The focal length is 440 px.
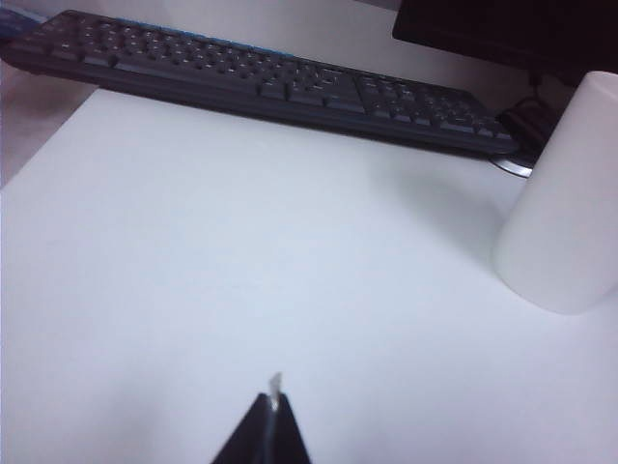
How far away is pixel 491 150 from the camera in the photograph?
1.326ft

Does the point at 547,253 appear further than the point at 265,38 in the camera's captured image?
No

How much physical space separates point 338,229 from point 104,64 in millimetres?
225

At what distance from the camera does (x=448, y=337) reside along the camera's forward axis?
0.755ft

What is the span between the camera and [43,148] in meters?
0.269

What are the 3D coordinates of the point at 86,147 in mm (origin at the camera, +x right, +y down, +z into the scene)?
(-147, -54, 280)

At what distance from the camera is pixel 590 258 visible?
24.3cm

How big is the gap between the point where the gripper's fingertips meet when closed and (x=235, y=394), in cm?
8.8

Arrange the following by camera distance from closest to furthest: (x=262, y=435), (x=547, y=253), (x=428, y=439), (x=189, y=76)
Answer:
(x=262, y=435), (x=428, y=439), (x=547, y=253), (x=189, y=76)

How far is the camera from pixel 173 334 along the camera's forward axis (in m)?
0.190

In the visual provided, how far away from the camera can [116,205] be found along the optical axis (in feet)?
0.804

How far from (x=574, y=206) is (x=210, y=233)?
198 millimetres

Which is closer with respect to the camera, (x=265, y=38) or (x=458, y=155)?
(x=458, y=155)

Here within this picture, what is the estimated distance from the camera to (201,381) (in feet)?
0.578

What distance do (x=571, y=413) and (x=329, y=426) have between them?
0.122m

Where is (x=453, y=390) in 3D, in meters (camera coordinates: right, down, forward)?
(0.063, 0.073, 0.205)

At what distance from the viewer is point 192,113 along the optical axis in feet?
1.154

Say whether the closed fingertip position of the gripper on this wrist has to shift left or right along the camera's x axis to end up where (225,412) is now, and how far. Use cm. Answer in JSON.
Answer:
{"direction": "left", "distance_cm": 2.6}

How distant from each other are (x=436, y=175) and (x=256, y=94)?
0.546 ft

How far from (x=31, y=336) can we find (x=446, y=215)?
0.871 ft

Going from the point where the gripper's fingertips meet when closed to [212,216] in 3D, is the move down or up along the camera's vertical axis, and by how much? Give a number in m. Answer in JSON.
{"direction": "up", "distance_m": 0.048}

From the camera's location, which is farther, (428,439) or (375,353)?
(375,353)

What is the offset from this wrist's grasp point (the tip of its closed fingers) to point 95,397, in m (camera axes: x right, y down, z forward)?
(-0.072, 0.022, 0.066)

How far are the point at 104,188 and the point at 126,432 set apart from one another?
14.8 centimetres

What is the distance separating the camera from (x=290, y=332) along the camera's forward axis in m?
0.207

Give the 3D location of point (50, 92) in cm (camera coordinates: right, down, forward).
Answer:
(-22.7, -12.0, 37.6)

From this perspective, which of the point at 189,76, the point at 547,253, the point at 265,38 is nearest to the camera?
the point at 547,253
